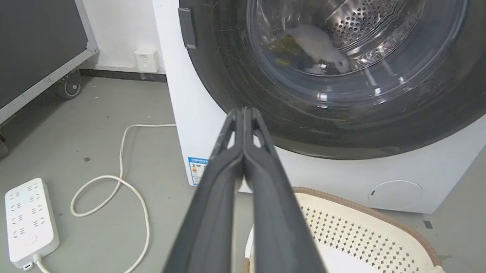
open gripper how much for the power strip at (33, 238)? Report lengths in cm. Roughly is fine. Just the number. 11
